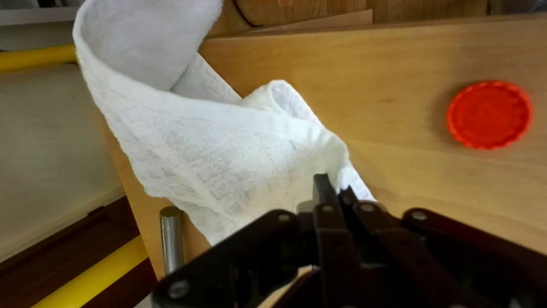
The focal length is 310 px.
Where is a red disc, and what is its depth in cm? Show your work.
Position in the image: (489, 114)
Endpoints: (489, 80), (489, 149)
Apparent span = 149 - 80 = 69 px
Physical span ≈ 3.2 cm
Depth = focal length · physical span / apparent span = 310 · 3.2 / 69 = 14.4 cm
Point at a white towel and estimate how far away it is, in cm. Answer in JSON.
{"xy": [230, 158], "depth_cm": 19.4}
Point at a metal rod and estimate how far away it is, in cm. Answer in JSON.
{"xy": [172, 239], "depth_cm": 33.8}
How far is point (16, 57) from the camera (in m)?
1.006
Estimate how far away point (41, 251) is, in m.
1.589
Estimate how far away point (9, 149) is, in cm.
148.1
